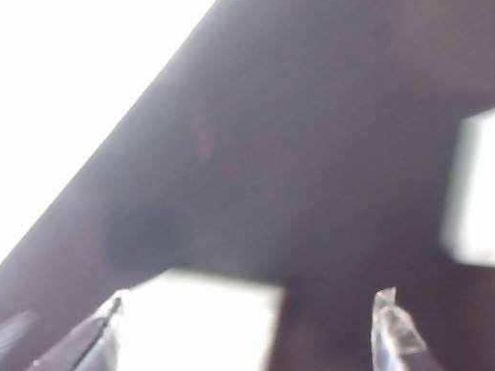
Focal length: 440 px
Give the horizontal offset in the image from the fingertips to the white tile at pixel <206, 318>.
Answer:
From here, 0.9 inches left.
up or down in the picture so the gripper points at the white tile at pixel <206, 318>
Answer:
Down, in the image.
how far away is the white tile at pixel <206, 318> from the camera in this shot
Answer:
The white tile at pixel <206, 318> sits about 6.4 inches away.
